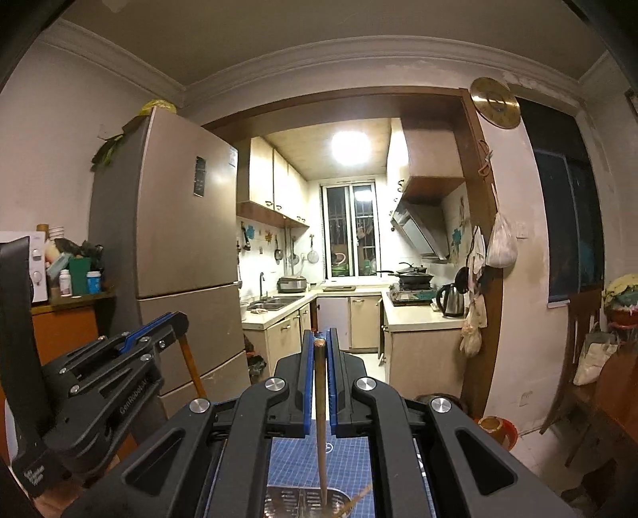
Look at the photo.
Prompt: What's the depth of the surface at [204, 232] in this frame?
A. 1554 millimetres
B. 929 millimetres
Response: B. 929 millimetres

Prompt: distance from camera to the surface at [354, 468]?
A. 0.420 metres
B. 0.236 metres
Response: A. 0.420 metres

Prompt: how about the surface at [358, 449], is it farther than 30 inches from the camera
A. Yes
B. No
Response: B. No

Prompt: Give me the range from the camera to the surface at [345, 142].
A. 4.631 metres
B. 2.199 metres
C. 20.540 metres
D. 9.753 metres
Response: B. 2.199 metres

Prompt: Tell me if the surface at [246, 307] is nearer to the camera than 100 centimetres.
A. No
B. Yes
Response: A. No

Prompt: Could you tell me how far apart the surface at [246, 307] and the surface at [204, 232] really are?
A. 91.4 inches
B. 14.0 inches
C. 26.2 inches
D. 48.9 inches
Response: D. 48.9 inches

